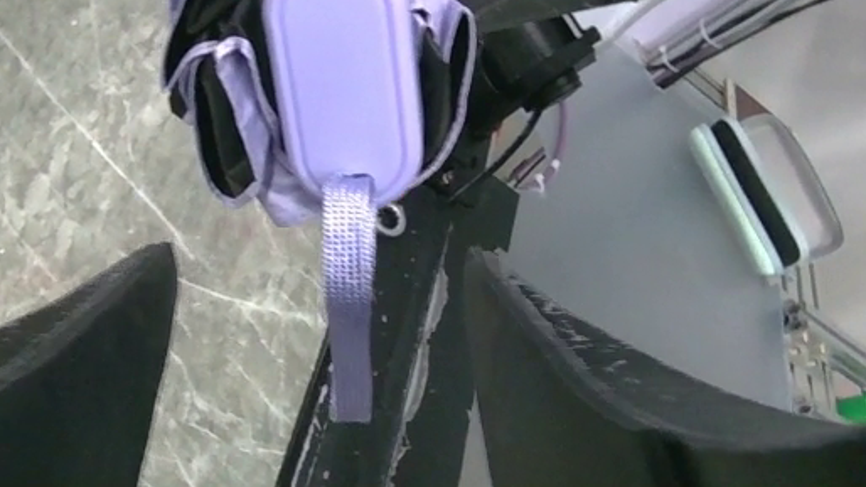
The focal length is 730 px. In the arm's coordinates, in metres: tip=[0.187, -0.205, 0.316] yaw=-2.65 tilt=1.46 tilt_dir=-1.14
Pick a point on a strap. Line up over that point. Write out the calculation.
Strap: at (347, 224)
Going straight down, the gripper lands at: (318, 263)
Gap right in the picture ≈ -0.002 m
Gap up in the picture ≈ 0.000 m
Picture right, in the arm's axes = (cos(yaw), sin(yaw)) = (cos(-2.65), sin(-2.65)) = (-0.882, -0.472)
Picture up, in the arm's axes = (-sin(yaw), cos(yaw)) = (0.472, -0.882)
Move = gap right · picture right + gap up · picture up = -0.002 · (-0.882, -0.472) + 0.000 · (0.472, -0.882) = (0.002, 0.001) m
Goal = tip + move = (0.187, -0.205) + (0.002, 0.001) = (0.189, -0.204) m
Distance to move = √(0.002² + 0.001²) = 0.002 m
Already lined up (within 0.02 m)? 0.002 < 0.02, so yes
